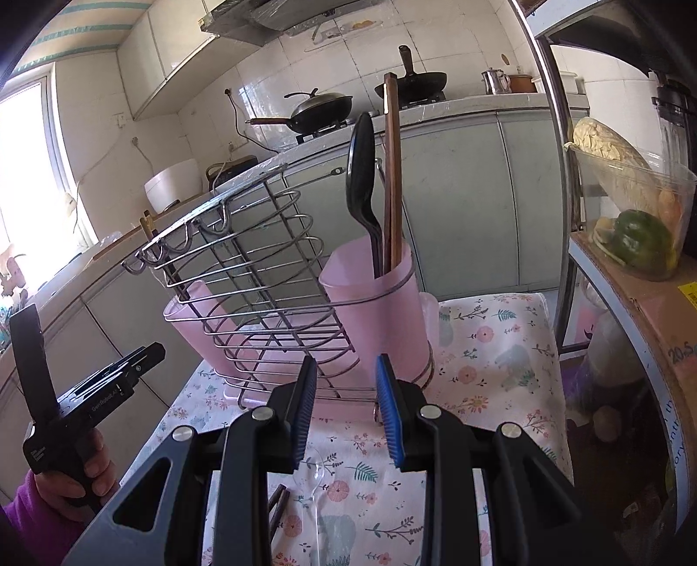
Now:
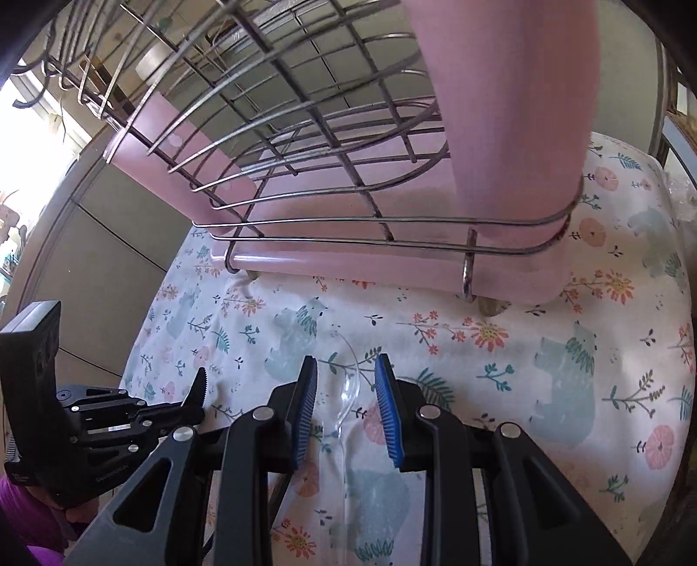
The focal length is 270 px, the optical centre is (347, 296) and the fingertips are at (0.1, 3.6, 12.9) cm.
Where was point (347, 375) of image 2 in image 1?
[317, 468]
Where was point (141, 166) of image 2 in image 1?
[187, 325]
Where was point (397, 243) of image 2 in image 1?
[343, 399]
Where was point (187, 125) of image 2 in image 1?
[221, 310]
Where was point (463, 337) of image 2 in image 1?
[380, 444]
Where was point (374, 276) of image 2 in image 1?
[332, 415]
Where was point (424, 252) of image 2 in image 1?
[358, 403]
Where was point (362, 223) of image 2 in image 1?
[324, 388]
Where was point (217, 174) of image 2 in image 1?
[238, 344]
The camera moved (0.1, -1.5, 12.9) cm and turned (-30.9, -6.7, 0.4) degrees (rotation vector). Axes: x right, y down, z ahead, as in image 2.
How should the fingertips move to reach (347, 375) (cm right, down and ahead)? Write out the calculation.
Match in image 1: (317, 468)
Lens distortion: too large to triangulate
Estimated depth ≈ 14.5 cm
Right of the camera ≈ 0.0 cm
Down from the camera ≈ 4.4 cm
From the fingertips = (right, down, depth) − fingertips = (0.0, 4.4, 14.5) − (0.1, 3.6, 12.9) = (-0.1, 0.8, 1.6) cm
Between the fingers? maybe
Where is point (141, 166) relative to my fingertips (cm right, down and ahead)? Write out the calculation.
Match in image 1: (187, 325)
Lens distortion: too large to triangulate
Estimated depth ≈ 12.2 cm
Right of the camera ≈ -13.5 cm
Down from the camera ≈ -8.5 cm
From the fingertips = (right, down, depth) − fingertips = (-13.5, -8.5, 12.2) − (0.1, 3.6, 12.9) = (-13.6, -12.1, -0.7) cm
Between the fingers? no
